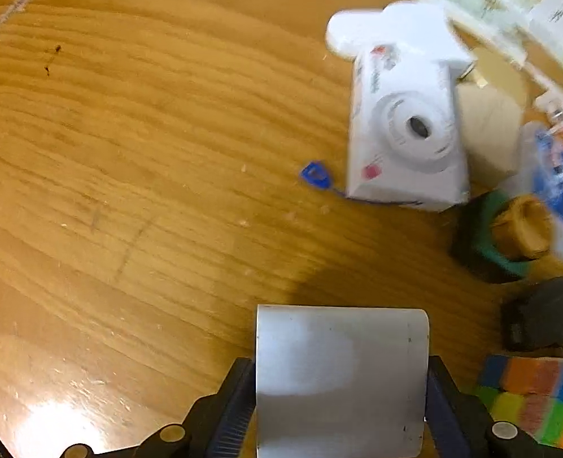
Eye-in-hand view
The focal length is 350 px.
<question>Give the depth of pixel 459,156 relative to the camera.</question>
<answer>around 152 mm</answer>
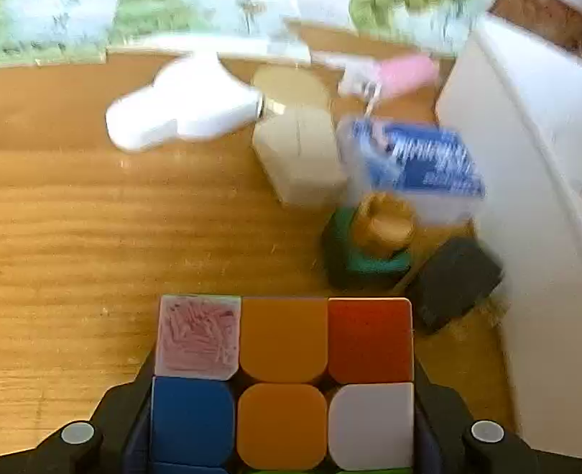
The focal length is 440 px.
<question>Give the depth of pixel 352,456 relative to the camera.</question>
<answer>around 81 mm</answer>
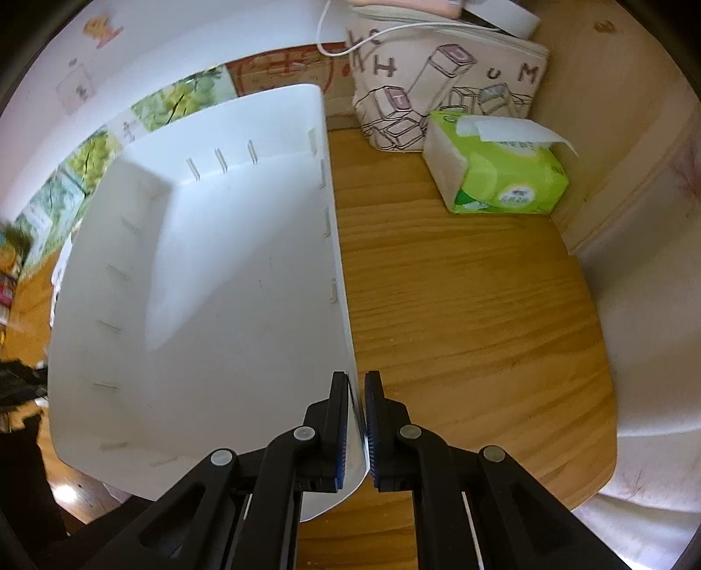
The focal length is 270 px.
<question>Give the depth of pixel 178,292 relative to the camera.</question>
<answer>around 207 mm</answer>
